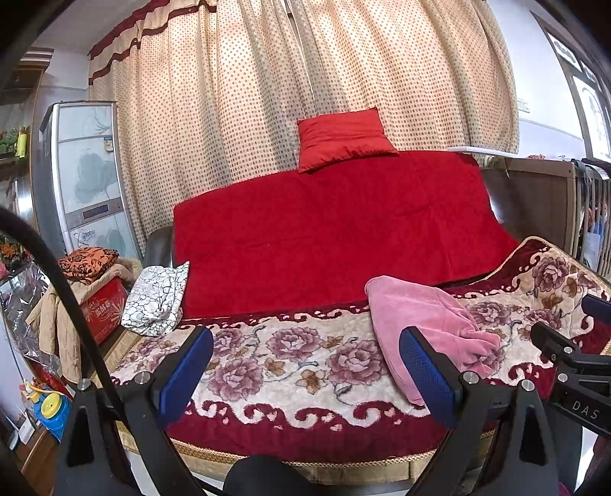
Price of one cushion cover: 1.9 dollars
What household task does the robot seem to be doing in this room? Tidying the sofa
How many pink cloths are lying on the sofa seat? One
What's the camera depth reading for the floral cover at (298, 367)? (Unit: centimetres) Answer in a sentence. The floral cover at (298, 367) is at a depth of 47.3 cm.
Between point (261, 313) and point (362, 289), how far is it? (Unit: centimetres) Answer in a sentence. Point (362, 289) and point (261, 313) are 33.3 cm apart.
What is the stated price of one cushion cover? One cushion cover is priced at 1.9 dollars.
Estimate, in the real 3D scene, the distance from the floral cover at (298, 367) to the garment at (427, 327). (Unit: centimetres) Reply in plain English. Straight-line distance, the floral cover at (298, 367) to the garment at (427, 327): 28.2 cm.
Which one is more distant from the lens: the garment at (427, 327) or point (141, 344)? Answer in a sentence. Given the garment at (427, 327) and point (141, 344), the farther one from the lens is point (141, 344).
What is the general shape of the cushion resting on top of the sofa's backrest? It is roughly rectangular.
